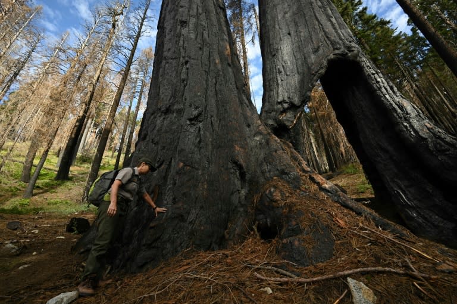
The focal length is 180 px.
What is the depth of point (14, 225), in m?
4.693
